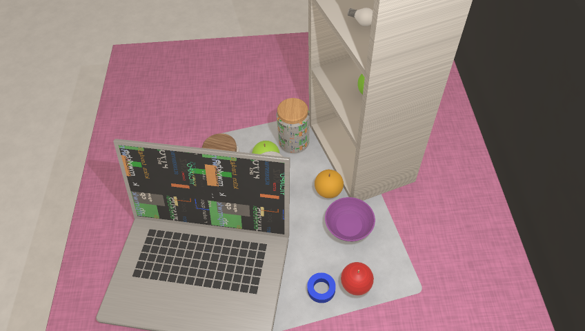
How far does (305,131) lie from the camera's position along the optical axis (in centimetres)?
112.8

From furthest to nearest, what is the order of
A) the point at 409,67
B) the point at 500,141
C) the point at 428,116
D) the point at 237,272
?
the point at 500,141, the point at 237,272, the point at 428,116, the point at 409,67

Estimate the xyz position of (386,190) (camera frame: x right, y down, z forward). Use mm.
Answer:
(216, 58, 1106)

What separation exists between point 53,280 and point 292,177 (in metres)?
1.089

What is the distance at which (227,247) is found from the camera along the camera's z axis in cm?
103.0

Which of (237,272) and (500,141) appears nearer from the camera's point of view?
(237,272)

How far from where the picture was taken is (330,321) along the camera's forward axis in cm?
94.3

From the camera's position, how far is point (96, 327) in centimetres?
95.1

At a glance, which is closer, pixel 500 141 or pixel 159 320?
pixel 159 320

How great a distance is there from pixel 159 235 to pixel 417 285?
557mm

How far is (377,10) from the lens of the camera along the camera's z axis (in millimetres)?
674

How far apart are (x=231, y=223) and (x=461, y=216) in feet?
1.660

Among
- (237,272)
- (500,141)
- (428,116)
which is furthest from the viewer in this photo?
(500,141)

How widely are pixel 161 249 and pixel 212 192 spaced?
0.177 meters

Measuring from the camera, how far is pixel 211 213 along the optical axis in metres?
1.028

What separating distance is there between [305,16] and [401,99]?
1.804 metres

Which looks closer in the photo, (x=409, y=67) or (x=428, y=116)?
(x=409, y=67)

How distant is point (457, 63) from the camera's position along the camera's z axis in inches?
56.33

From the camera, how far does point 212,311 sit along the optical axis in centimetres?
95.0

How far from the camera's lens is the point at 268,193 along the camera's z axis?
0.966 m

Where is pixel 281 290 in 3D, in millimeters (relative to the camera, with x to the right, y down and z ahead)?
(-22, 255, 982)

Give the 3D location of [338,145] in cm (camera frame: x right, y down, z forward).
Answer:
(11.2, -4.8, 117.6)

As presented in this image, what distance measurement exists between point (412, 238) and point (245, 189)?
0.378 metres
